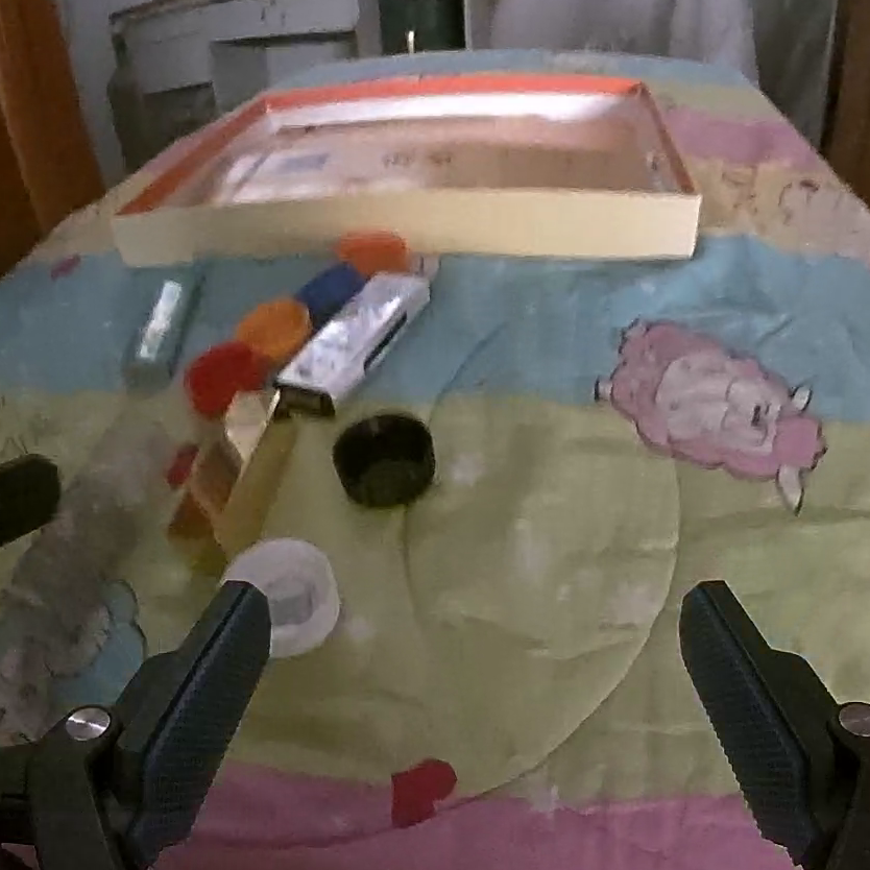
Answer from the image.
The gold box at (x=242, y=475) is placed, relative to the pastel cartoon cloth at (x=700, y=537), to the left in this shot.
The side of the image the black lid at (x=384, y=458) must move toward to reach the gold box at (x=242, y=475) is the left.
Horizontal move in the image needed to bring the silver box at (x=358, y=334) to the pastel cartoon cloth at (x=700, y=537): right.
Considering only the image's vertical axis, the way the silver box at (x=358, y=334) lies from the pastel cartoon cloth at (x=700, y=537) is up.
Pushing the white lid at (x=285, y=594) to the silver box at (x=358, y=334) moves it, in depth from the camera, farther
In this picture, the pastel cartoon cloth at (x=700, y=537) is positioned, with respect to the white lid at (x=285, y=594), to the right.
